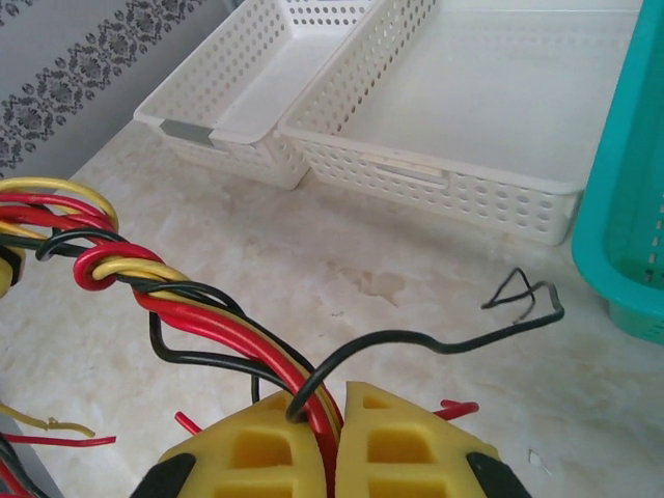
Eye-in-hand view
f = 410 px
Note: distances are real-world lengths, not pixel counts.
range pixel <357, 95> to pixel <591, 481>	15.3 inches.
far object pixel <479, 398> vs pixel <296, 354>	Pixel <479, 398>.
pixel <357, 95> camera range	17.4 inches.
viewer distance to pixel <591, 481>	9.1 inches.
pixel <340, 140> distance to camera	13.0 inches.
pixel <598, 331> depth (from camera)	10.7 inches.
